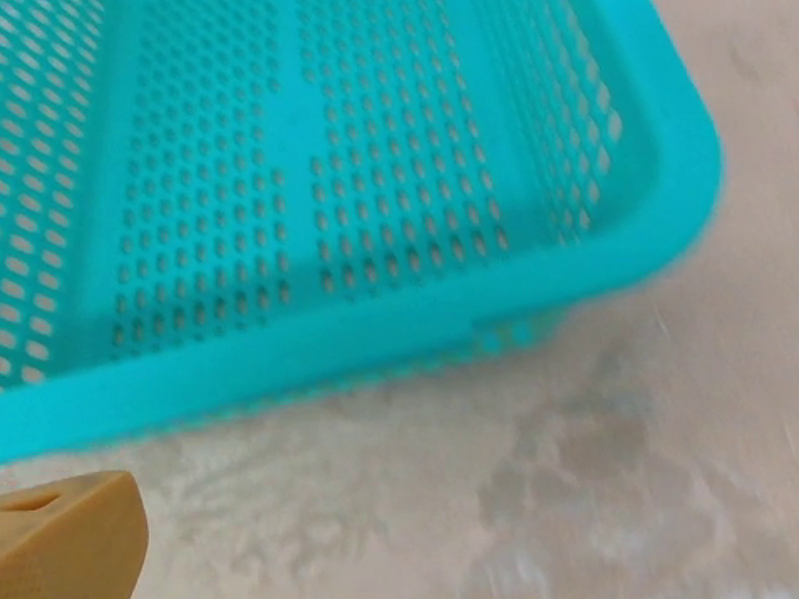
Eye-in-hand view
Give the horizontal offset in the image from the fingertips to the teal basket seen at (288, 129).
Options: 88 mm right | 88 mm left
88 mm left

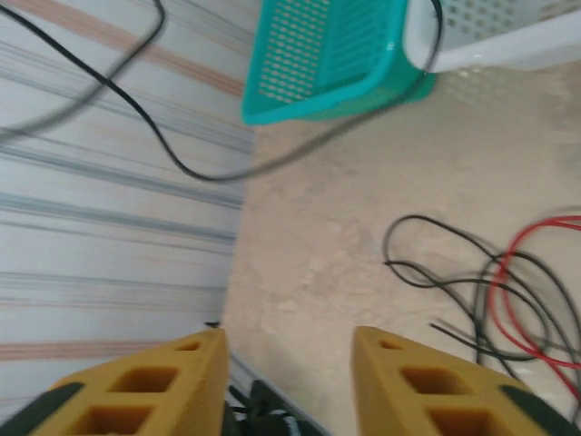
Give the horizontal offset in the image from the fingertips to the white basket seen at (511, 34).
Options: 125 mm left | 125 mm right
125 mm right

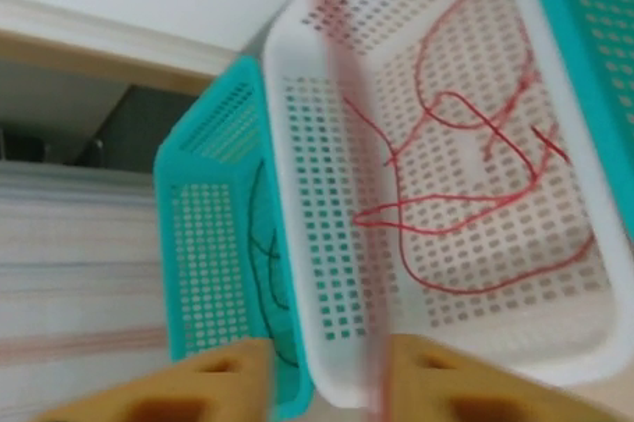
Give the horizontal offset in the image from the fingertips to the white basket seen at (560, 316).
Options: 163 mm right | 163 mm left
163 mm right

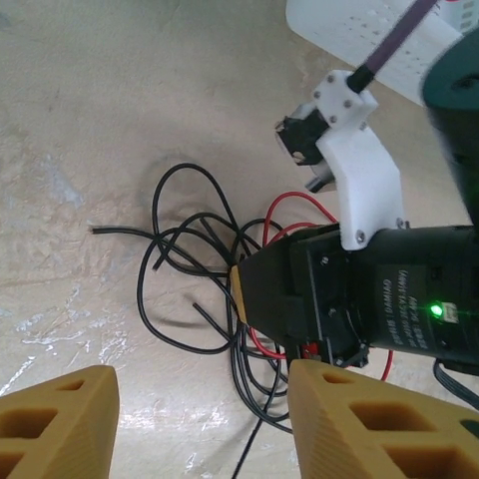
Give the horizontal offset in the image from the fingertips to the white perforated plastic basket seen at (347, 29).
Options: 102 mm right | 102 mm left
102 mm right

